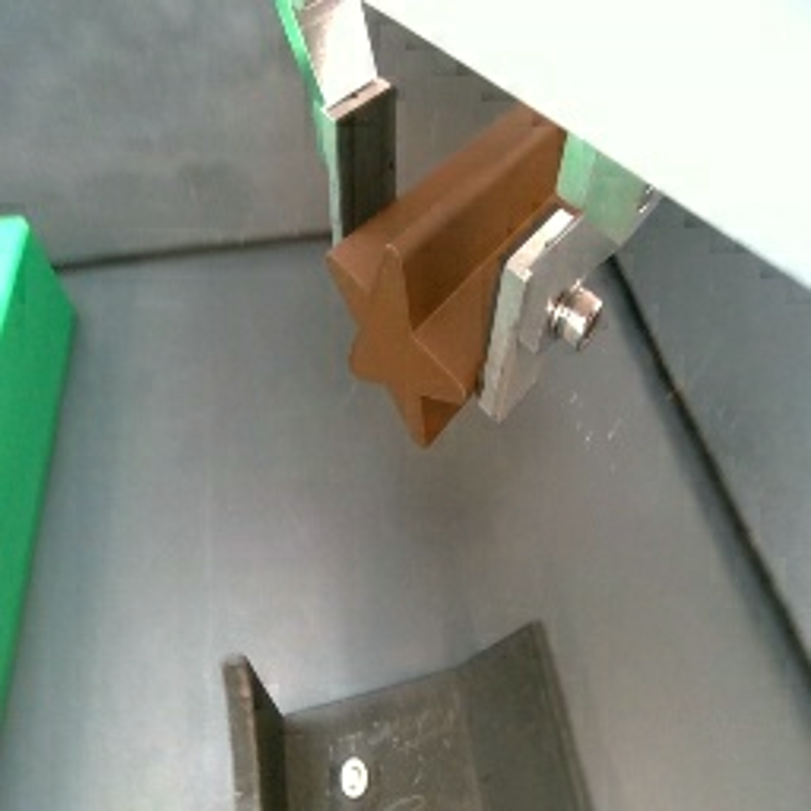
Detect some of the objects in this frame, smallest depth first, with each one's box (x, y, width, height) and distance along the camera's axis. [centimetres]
1. green block: [558, 133, 91, 111], 9.9 cm
2. black metal bracket: [222, 624, 367, 187], 18.5 cm

